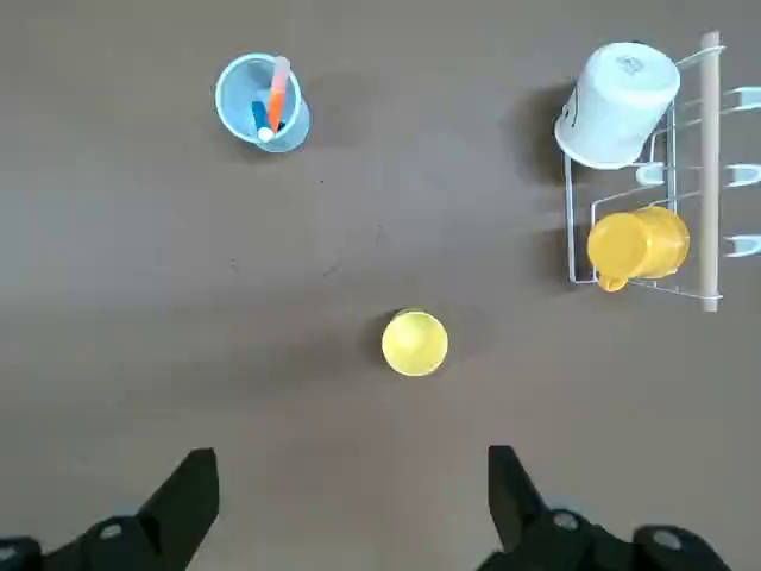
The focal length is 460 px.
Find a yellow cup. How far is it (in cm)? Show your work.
Pixel: (414, 342)
Edges: (390, 320), (437, 367)
Span in the image = √((437 - 390)² + (367 - 320)²) = 66 px
True span ≈ 7.8 cm
Distance = focal length × true span / span in the image = 460 × 7.8 / 66 = 54.4 cm
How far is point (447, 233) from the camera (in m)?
0.595
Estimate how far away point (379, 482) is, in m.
0.651
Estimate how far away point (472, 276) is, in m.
0.603
